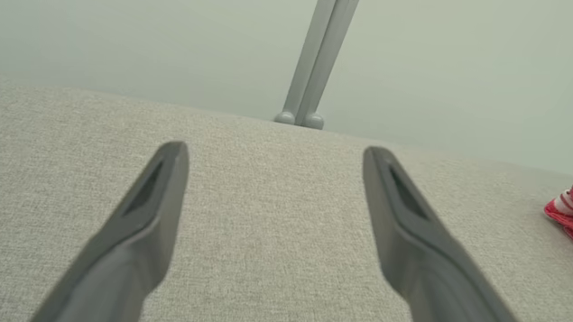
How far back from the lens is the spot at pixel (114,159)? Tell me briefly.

12.6 inches, roughly.

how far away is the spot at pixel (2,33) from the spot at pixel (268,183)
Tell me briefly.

About 17.4 inches, straight-line.

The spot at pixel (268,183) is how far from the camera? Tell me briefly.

It's 13.9 inches away.

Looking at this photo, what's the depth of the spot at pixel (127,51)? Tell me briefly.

Estimated at 25.4 inches.

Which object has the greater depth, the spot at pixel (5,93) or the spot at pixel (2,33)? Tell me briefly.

I think the spot at pixel (2,33).

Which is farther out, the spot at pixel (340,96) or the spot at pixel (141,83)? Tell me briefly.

That would be the spot at pixel (340,96).

